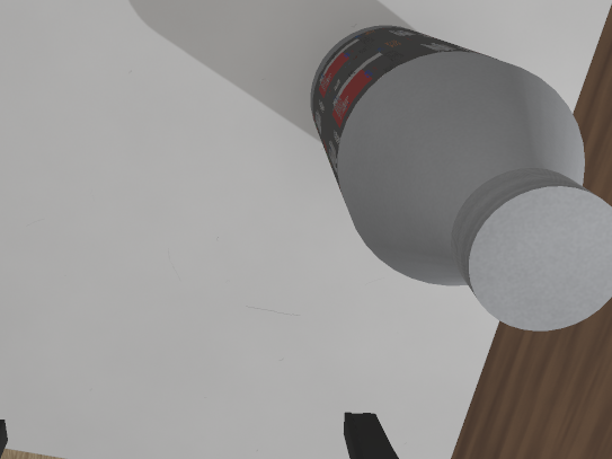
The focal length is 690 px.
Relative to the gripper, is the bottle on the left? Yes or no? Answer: no
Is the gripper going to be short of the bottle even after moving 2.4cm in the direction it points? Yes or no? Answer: yes
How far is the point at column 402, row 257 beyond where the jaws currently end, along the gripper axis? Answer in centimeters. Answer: 5.7
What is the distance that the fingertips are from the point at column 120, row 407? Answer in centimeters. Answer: 25.4
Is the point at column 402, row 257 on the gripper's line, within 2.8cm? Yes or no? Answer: no
